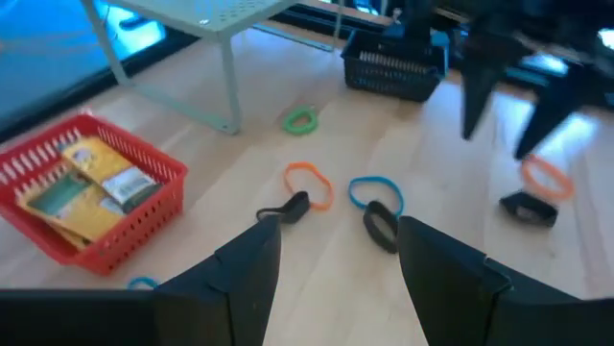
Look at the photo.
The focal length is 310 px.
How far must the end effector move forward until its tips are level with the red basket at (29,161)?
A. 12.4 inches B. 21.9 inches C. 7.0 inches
C. 7.0 inches
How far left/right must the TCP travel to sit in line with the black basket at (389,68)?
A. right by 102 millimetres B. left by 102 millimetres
A. right by 102 millimetres
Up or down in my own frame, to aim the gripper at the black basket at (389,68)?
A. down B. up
B. up
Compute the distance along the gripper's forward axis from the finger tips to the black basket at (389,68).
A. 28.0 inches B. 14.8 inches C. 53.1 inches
B. 14.8 inches
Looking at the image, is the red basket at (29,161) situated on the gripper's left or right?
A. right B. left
B. left
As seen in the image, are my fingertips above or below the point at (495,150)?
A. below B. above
A. below
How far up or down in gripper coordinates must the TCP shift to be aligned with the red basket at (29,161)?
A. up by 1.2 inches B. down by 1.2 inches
B. down by 1.2 inches
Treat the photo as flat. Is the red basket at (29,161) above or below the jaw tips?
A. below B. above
B. above
